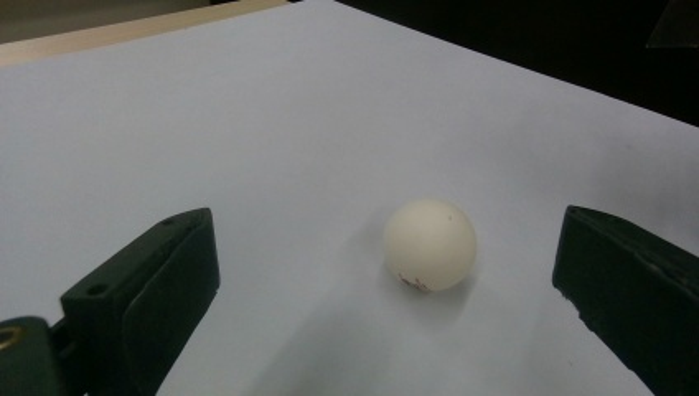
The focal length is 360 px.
need width of the ball at (429, 245)
Tell me briefly.
The true width of the ball at (429, 245) is 37 mm.

So how far away from us is the ball at (429, 245) in this picture? Answer in a sentence.
The distance between the camera and the ball at (429, 245) comes out to 140 mm.

